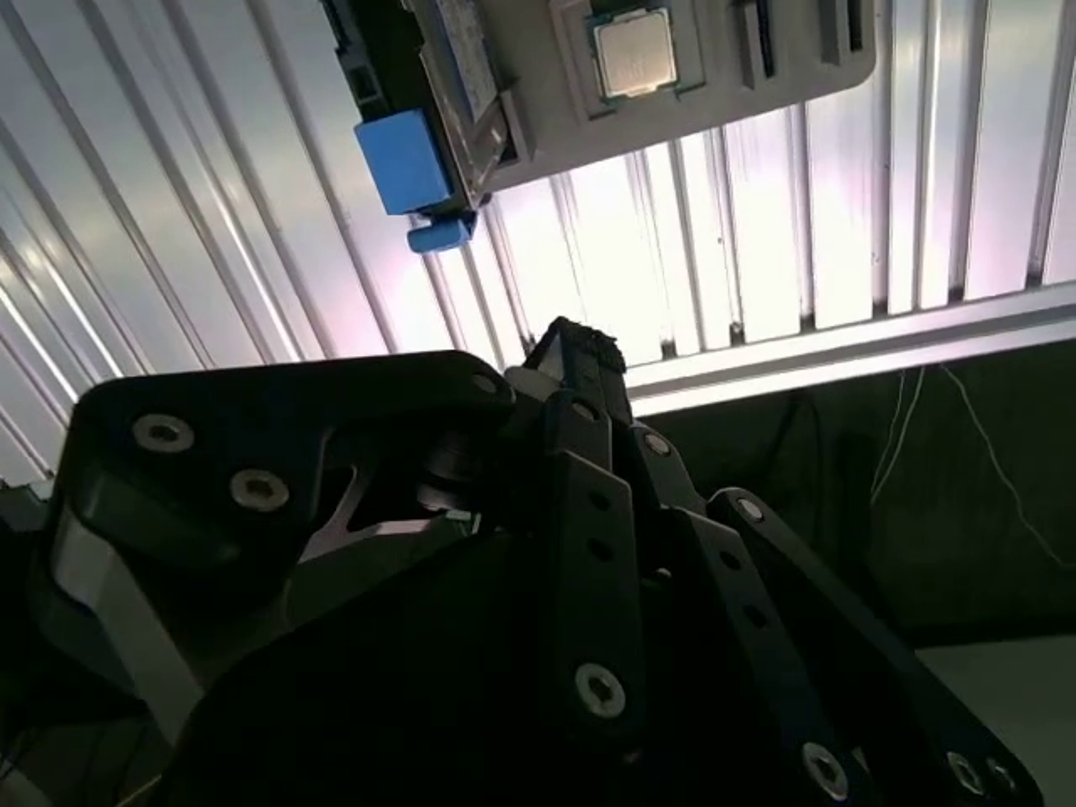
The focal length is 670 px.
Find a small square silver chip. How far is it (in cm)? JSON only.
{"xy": [632, 42], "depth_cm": 29.3}
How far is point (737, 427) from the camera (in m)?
1.394
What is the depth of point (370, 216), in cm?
36.2
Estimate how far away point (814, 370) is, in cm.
39.5
